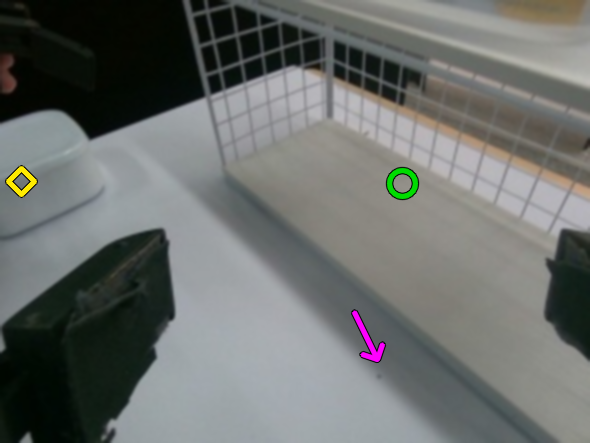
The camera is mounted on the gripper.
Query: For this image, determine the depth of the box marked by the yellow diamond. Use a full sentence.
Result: The box marked by the yellow diamond is at a depth of 380 mm.
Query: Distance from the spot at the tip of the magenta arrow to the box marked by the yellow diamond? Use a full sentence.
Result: The direct distance between the box marked by the yellow diamond and the spot at the tip of the magenta arrow works out to 348 mm.
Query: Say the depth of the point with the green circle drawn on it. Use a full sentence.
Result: The camera is separated from the point with the green circle drawn on it by 388 mm.
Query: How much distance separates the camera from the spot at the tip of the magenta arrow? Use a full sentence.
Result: The spot at the tip of the magenta arrow is at a depth of 276 mm.
